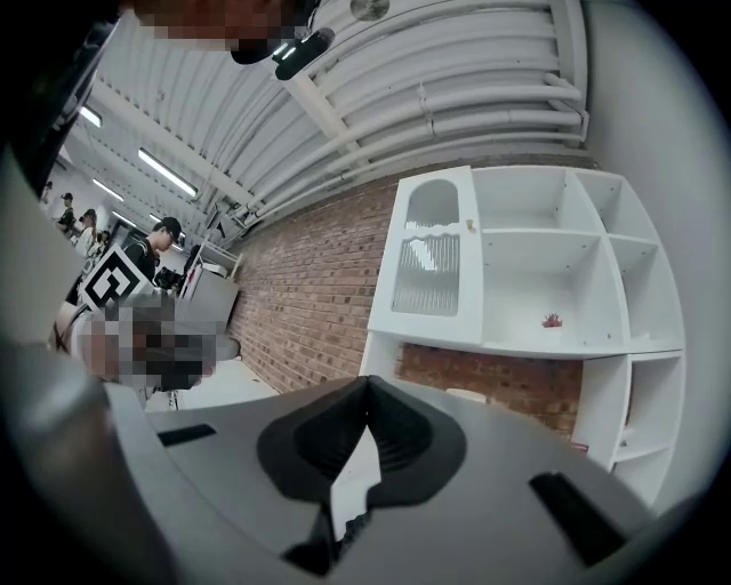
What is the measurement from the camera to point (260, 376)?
1.160 m

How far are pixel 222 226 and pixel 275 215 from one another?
1.337 meters

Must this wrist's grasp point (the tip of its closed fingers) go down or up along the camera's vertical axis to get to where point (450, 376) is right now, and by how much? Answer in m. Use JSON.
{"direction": "down", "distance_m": 0.275}

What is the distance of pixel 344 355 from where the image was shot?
2.856 ft

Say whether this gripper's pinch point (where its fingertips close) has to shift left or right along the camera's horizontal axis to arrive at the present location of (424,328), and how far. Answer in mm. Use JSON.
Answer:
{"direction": "right", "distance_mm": 144}

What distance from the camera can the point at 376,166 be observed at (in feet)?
3.890

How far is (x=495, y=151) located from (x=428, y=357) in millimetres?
1397

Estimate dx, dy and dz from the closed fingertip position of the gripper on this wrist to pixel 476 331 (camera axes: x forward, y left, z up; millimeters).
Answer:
(238, -247, -36)

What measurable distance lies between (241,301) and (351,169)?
6.223 ft

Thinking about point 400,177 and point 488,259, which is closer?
point 488,259

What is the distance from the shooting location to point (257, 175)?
1.852 metres

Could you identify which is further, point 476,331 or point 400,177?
point 400,177

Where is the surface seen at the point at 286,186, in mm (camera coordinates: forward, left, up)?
(1940, 1080, 1373)

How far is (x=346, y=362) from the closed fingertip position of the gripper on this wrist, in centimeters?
81.3

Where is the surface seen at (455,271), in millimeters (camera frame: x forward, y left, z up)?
(430, -228, 54)

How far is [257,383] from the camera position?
1027 mm

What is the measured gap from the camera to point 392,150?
1.080 meters

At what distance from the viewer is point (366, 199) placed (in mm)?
1293

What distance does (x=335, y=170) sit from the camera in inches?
51.06

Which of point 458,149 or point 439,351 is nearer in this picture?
point 439,351

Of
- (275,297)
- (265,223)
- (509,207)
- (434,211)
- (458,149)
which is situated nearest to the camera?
(434,211)

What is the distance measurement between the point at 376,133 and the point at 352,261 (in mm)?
1198

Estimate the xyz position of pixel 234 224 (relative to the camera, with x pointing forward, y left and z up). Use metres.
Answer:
(2.469, 2.335, 1.173)

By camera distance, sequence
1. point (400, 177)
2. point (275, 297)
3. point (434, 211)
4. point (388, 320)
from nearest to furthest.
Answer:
1. point (388, 320)
2. point (434, 211)
3. point (400, 177)
4. point (275, 297)

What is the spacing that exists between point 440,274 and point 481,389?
0.468 meters

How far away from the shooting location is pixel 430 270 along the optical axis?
46.7 cm

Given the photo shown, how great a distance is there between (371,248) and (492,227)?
66.7 cm
